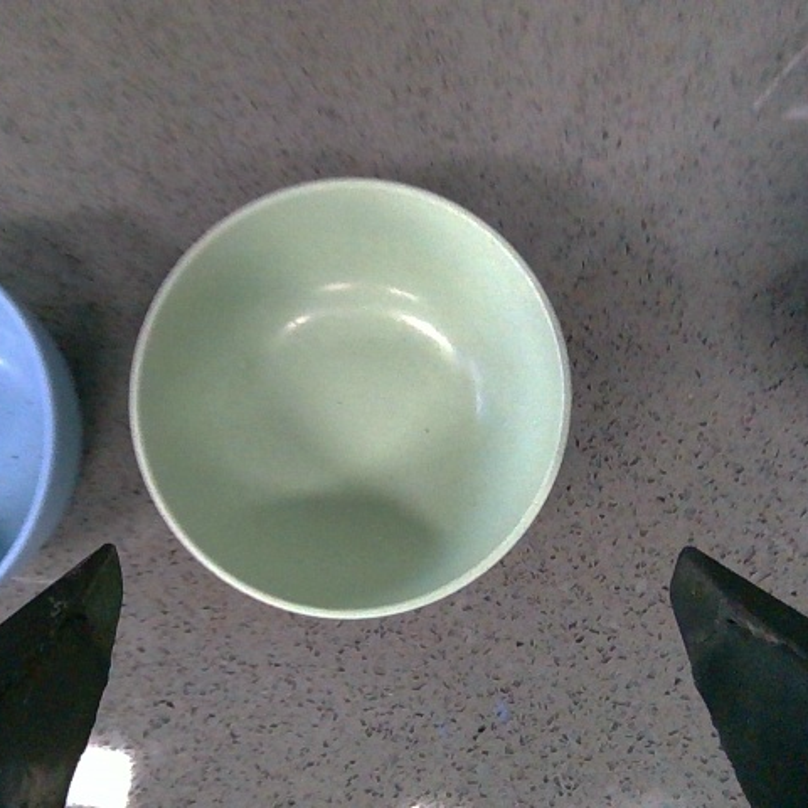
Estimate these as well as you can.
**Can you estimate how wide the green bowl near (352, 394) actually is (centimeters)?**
around 12.9 centimeters

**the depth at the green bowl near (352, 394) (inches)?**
around 9.9 inches

